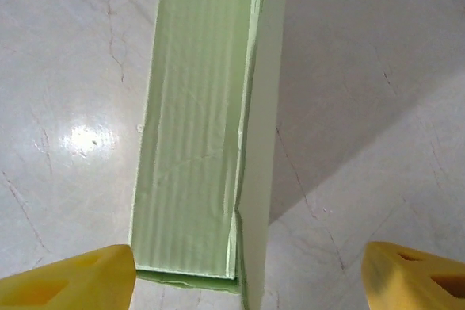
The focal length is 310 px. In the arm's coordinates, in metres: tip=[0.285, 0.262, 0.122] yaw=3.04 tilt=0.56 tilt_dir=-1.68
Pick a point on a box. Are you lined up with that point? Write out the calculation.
Box: pixel (196, 151)
Going straight down, the gripper lands at: (248, 252)
Gap right in the image ≈ -0.017 m
Gap up in the image ≈ 0.033 m
Image right, in the arm's axes = (cos(yaw), sin(yaw)) = (cos(3.04), sin(3.04)) = (-0.995, 0.101)
Image up, in the arm's axes = (-sin(yaw), cos(yaw)) = (-0.101, -0.995)
Move = gap right × image right + gap up × image up = -0.017 × (-0.995, 0.101) + 0.033 × (-0.101, -0.995) = (0.014, -0.035) m
New position = tip + move = (0.285, 0.262) + (0.014, -0.035) = (0.299, 0.227) m
Distance to move = √(0.014² + (-0.035)²) = 0.038 m
Lined up (within 0.02 m)? 0.038 ≥ 0.02, so no
